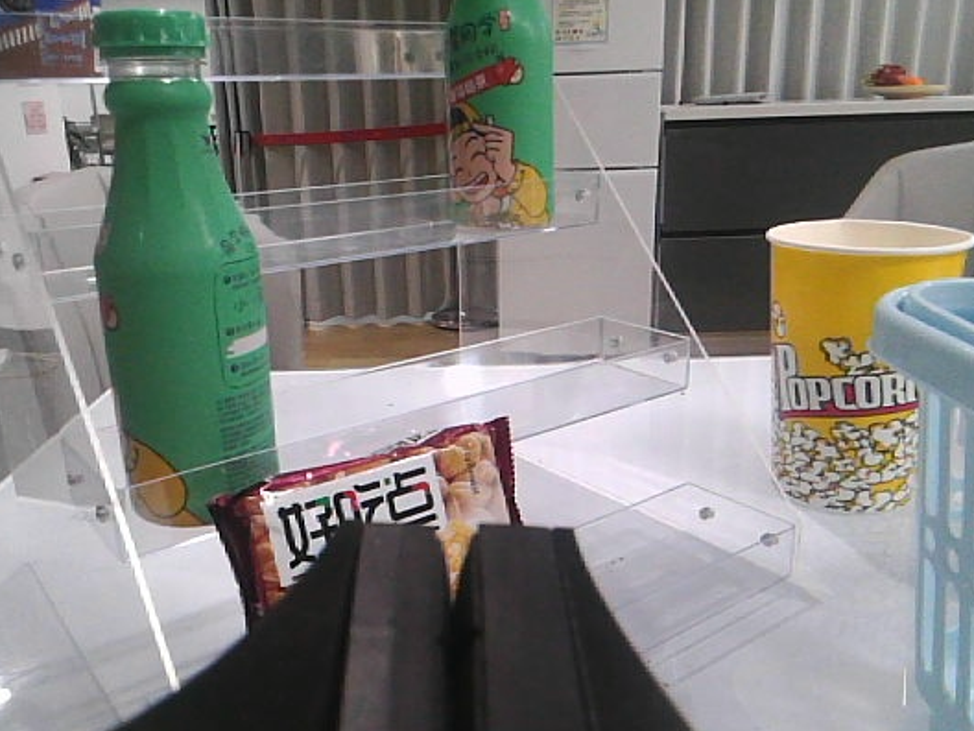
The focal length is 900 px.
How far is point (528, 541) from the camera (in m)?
0.108
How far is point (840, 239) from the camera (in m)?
0.622
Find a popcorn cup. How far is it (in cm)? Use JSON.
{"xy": [853, 360], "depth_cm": 55.7}
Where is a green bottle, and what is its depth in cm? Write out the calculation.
Location: (181, 296)
Edge pixels: (97, 275), (259, 254)
Size in the image = sqrt((259 - 97)^2 + (275 - 254)^2) = 163 px
Physical size ≈ 6.4 cm
Depth = focal length * physical size / size in the image = 900 * 6.4 / 163 = 35.3 cm
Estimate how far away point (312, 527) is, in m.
0.357
